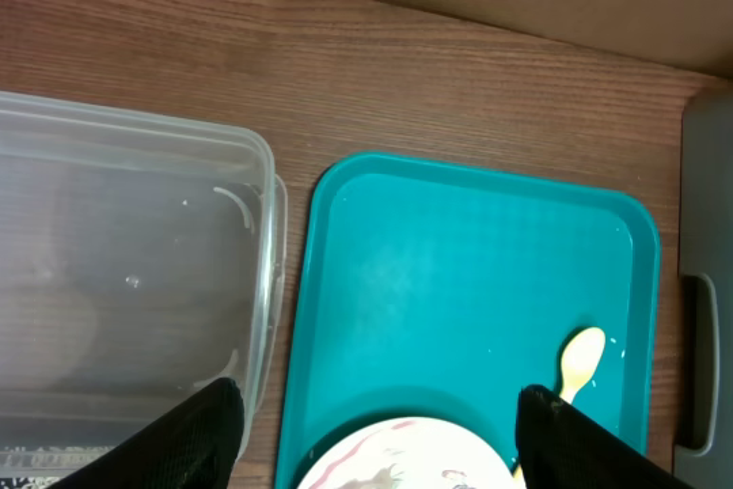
If the robot picked up the yellow spoon near (584,351), which way would it have to carry it in the image to reach the round plate near (409,453), down or up? Answer: down
The yellow spoon near (584,351) doesn't move. Which way, right or left, does the round plate near (409,453) need to travel in the image to reach it? Answer: right
